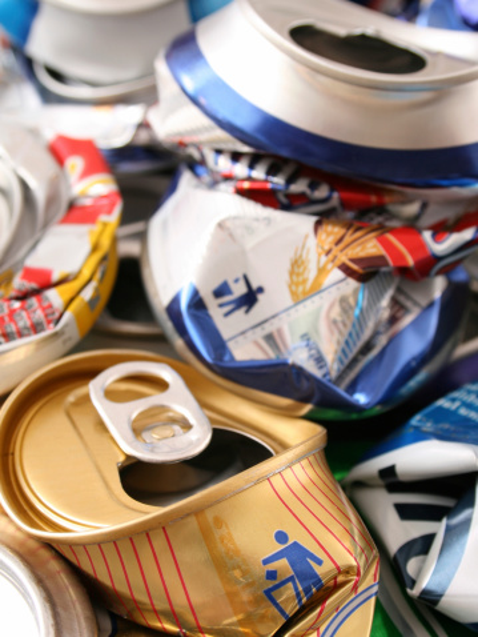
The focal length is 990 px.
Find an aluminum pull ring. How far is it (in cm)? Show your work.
Position in the image: (160, 400)
Edge pixels: (95, 377), (204, 448)
Size in the image = sqrt((204 - 95)^2 + (448 - 377)^2) = 130 px
Real size ≈ 2.4 cm
Depth = focal length * real size / size in the image = 990 * 2.4 / 130 = 18.3 cm
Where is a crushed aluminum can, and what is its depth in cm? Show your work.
Position in the image: (302, 295)
Edge pixels: (145, 249), (457, 340)
Size in the image = sqrt((457 - 145)^2 + (340 - 249)^2) = 325 px
Real size ≈ 6.5 cm
Depth = focal length * real size / size in the image = 990 * 6.5 / 325 = 19.8 cm
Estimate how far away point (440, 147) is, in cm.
19.1
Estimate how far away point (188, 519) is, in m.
0.159
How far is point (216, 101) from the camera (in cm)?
19.7
